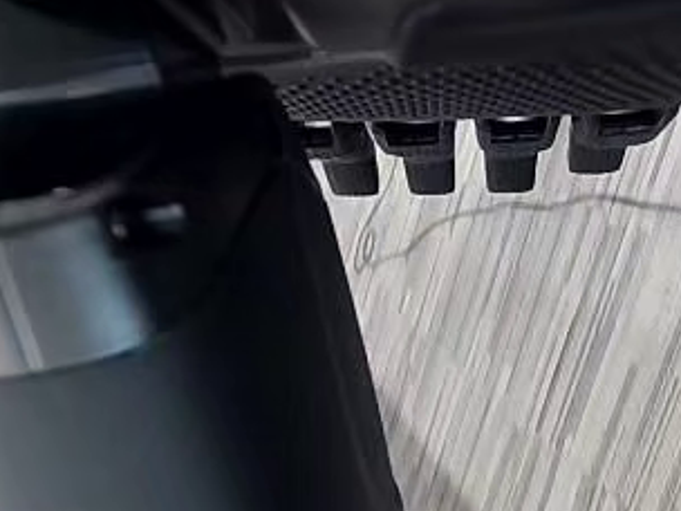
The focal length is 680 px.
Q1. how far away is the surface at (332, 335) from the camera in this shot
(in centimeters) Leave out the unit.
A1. 6.5

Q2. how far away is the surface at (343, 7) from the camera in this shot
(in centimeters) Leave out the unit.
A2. 5.1

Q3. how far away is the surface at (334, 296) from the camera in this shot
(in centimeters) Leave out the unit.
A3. 6.7

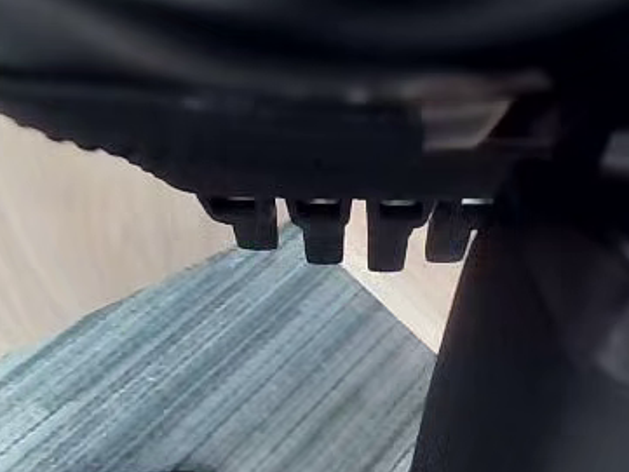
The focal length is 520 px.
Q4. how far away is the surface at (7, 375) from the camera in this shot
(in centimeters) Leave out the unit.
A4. 56.4

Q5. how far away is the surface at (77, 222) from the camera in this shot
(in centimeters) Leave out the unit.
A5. 42.6

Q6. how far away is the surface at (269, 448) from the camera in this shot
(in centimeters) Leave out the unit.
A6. 56.7

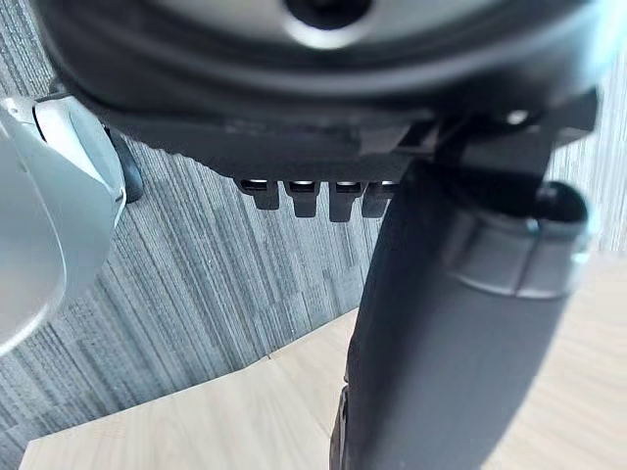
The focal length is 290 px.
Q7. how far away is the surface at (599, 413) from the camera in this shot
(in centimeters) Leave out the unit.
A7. 40.4

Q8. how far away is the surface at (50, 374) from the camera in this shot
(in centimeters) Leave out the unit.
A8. 50.2

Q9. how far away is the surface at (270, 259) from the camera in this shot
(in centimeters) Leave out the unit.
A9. 65.7

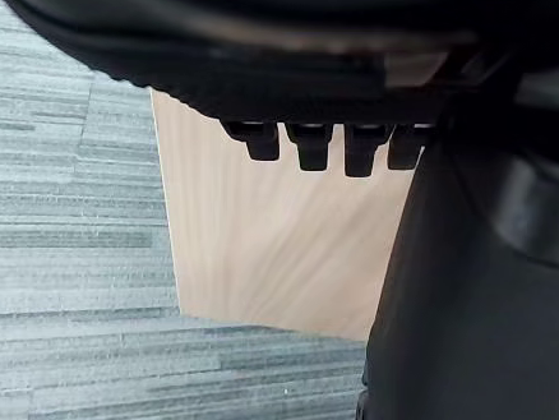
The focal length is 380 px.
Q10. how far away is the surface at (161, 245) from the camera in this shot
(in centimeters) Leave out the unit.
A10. 66.2

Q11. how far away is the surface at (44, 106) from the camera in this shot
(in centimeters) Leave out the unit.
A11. 76.0

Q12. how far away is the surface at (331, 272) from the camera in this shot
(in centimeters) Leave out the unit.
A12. 37.3

